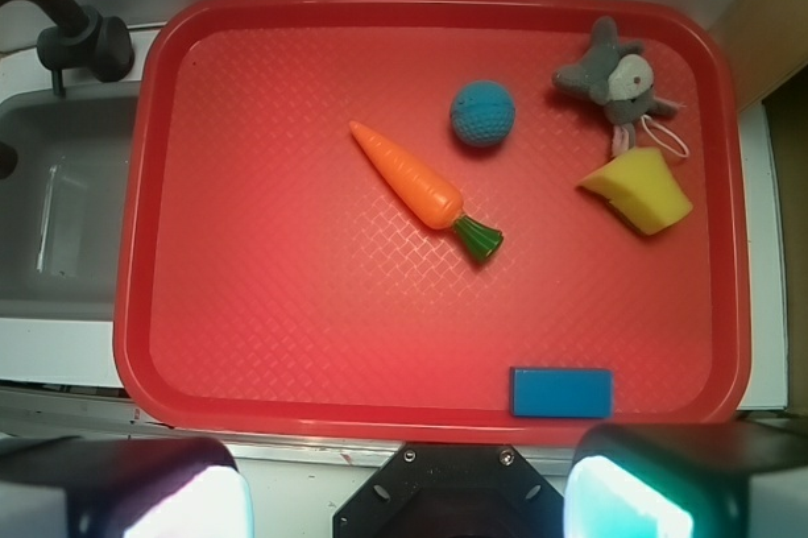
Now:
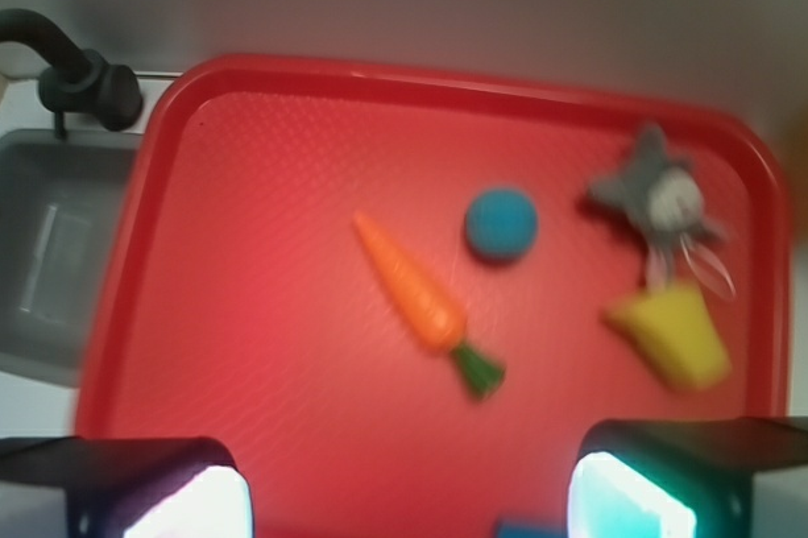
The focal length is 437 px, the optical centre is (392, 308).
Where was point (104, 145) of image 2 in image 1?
[102, 97]
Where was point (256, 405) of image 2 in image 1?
[283, 305]
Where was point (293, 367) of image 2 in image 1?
[312, 267]
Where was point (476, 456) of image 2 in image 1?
[486, 322]
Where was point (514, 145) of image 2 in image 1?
[484, 50]
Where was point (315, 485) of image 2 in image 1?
[347, 368]
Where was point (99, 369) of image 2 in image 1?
[131, 293]
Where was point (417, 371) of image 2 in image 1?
[424, 255]
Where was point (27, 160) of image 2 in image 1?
[27, 122]
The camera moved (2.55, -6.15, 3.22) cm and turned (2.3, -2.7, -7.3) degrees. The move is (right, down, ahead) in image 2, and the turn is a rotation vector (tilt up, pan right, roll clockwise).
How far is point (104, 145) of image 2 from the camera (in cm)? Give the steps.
Match in image 1: (102, 97)
Lens distortion: too large to triangulate
Estimated depth ≈ 32.0 cm
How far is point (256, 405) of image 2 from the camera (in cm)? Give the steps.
Match in image 1: (283, 305)
Lens distortion: small
Corrected for the turn = (283, 305) rotated by (-2.3, 2.7, 7.3) degrees = (305, 310)
Shift in y = 310 - 405 = -95 px
Pixels from centre = 310 - 308 = 2 px
Depth = (focal length × move down - pixels from centre × move ahead) / shift = (437 × (-6.15) - 2 × 3.22) / (-95) = (-2687.55 - 6.44) / (-95) = -2693.99 / (-95) = 28.4 cm
